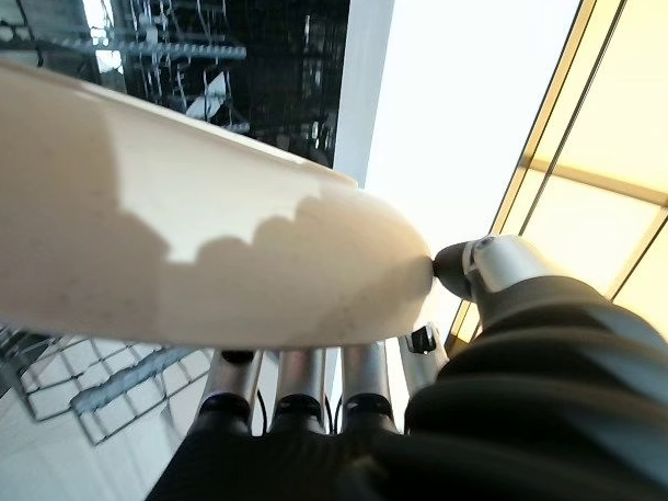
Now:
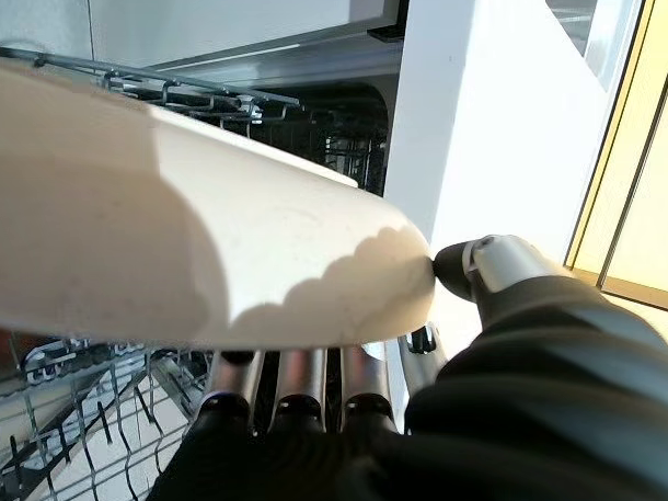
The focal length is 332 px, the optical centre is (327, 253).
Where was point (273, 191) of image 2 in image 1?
moved
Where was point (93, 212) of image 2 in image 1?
moved
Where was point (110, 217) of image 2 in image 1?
moved
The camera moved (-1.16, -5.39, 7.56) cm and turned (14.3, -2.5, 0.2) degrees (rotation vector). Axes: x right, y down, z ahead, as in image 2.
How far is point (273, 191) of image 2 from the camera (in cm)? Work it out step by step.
In image 1: it moved, so can't triangulate
Estimated depth: about 8.0 cm
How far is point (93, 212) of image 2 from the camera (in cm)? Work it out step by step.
In image 1: it moved, so can't triangulate
Estimated depth: about 6.2 cm
